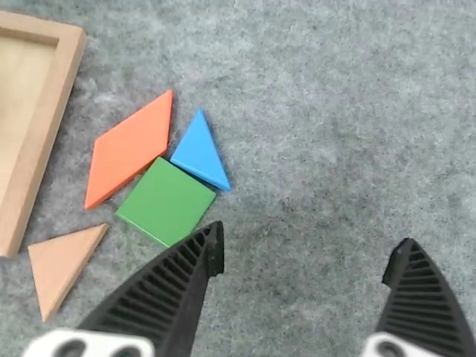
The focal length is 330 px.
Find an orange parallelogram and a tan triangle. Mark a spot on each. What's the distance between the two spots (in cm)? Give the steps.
Orange parallelogram: at (128, 158), depth ≈ 16.9 cm
Tan triangle: at (63, 260), depth ≈ 15.4 cm
Difference across the image ≈ 5.4 cm
Depth difference = 16.9 - 15.4 = 1.5 cm
Straight-line distance = √(difference across the image² + depth difference²) = √(5.4² + 1.5²) = 5.6 cm
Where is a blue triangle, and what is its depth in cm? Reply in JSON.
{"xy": [199, 152], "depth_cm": 17.6}
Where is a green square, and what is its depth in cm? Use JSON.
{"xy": [167, 203], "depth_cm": 16.7}
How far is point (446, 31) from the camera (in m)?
0.231
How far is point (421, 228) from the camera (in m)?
0.191
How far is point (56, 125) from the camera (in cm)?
17.0
